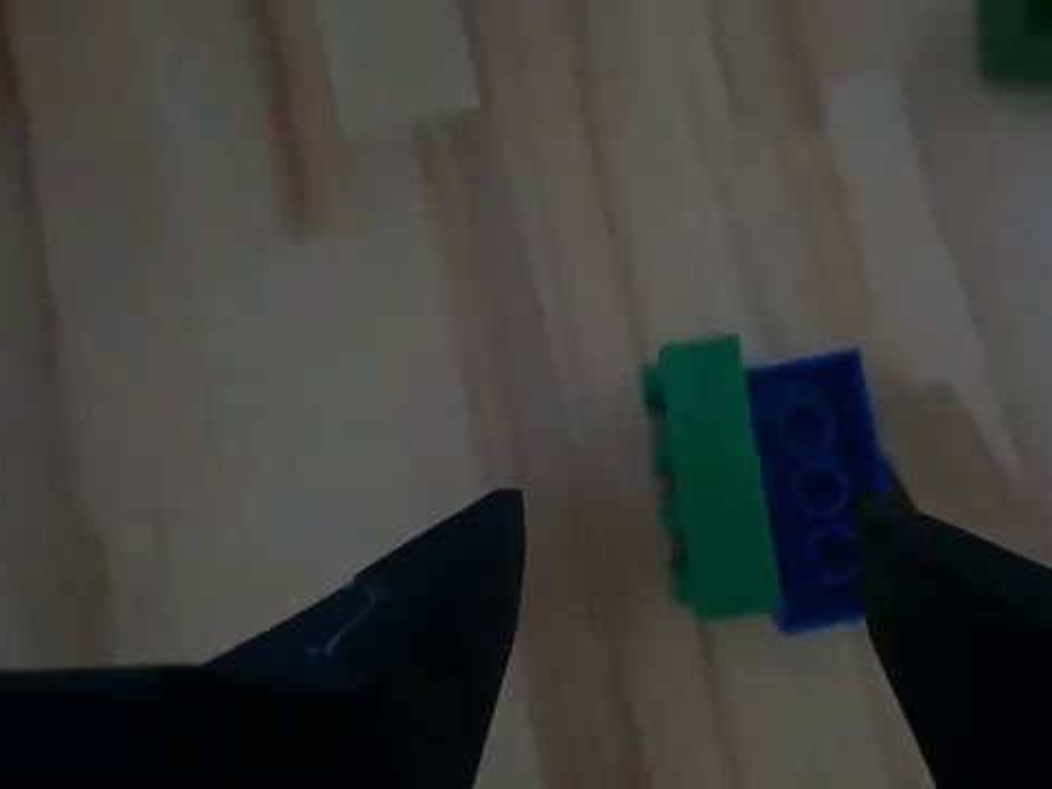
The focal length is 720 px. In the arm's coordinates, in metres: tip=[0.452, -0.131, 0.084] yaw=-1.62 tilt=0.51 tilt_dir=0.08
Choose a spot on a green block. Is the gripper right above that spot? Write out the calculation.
Green block: pixel (695, 380)
Spot straight below the gripper: (689, 514)
Error right in the image ≈ 0.002 m
Error up in the image ≈ 0.031 m
Image right, in the arm's axes = (cos(yaw), sin(yaw)) = (cos(-1.62), sin(-1.62)) = (-0.049, -0.999)
Image up, in the arm's axes = (-sin(yaw), cos(yaw)) = (0.999, -0.049)
Move = error right × image right + error up × image up = 0.002 × (-0.049, -0.999) + 0.031 × (0.999, -0.049) = (0.031, -0.004) m
Goal = tip + move = (0.452, -0.131) + (0.031, -0.004) = (0.483, -0.135) m
Distance to move = √(0.031² + (-0.004)²) = 0.031 m
Lined up (within 0.02 m)? 0.031 ≥ 0.02, so no
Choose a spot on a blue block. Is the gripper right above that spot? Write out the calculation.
Blue block: pixel (812, 413)
Spot straight below the gripper: (689, 514)
Error right in the image ≈ 0.030 m
Error up in the image ≈ 0.023 m
Image right, in the arm's axes = (cos(yaw), sin(yaw)) = (cos(-1.62), sin(-1.62)) = (-0.049, -0.999)
Image up, in the arm's axes = (-sin(yaw), cos(yaw)) = (0.999, -0.049)
Move = error right × image right + error up × image up = 0.030 × (-0.049, -0.999) + 0.023 × (0.999, -0.049) = (0.022, -0.031) m
Goal = tip + move = (0.452, -0.131) + (0.022, -0.031) = (0.474, -0.162) m
Distance to move = √(0.022² + (-0.031)²) = 0.038 m
Lined up (within 0.02 m)? 0.038 ≥ 0.02, so no
